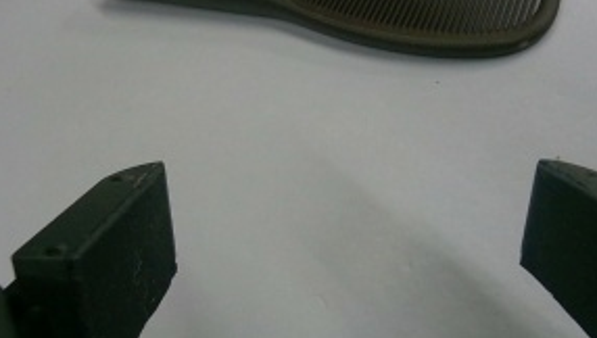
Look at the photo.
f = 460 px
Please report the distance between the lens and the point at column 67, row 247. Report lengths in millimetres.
Around 69 mm.
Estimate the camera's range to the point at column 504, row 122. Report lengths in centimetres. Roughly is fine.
Around 15 cm.
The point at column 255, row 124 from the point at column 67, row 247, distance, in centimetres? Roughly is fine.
Around 11 cm.
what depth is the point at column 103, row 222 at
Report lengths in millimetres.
Around 76 mm.
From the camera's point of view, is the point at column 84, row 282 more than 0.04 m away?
Yes.
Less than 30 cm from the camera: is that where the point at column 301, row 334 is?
Yes.
